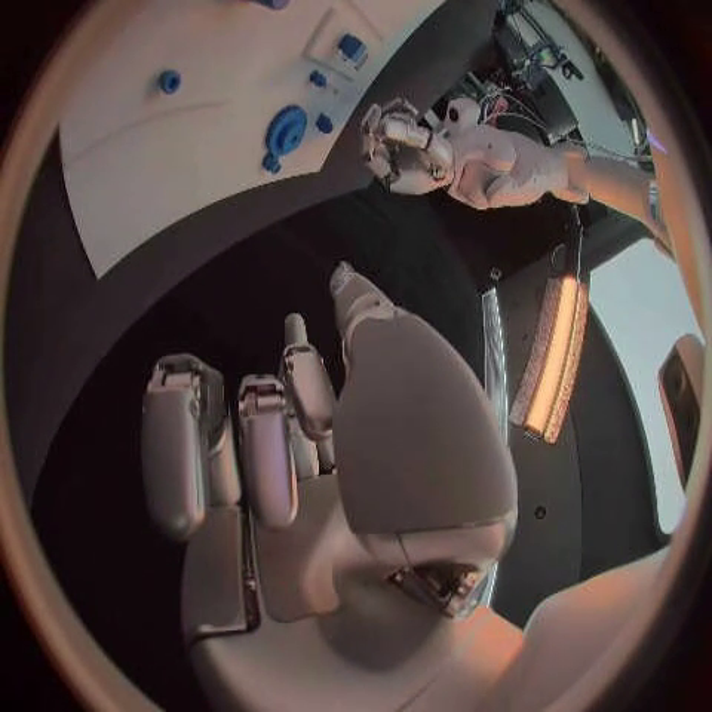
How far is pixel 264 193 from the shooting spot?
27.8 cm

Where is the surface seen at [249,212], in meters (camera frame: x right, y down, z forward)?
(-0.171, -0.194, 0.284)

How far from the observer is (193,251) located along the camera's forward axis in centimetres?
22.4

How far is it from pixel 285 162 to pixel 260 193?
0.194ft

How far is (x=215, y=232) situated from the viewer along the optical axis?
0.795 feet

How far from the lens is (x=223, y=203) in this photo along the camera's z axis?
0.21 meters

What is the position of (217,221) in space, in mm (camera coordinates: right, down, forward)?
(-194, -156, 230)

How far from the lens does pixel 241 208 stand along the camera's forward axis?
0.840ft

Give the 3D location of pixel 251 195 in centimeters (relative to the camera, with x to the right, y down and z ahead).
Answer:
(-15.5, -20.1, 25.3)

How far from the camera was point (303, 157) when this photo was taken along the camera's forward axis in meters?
0.27

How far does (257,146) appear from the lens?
7.01 inches

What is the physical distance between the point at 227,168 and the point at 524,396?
657 millimetres

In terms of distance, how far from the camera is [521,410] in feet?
1.22

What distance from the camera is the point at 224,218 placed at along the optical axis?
240mm
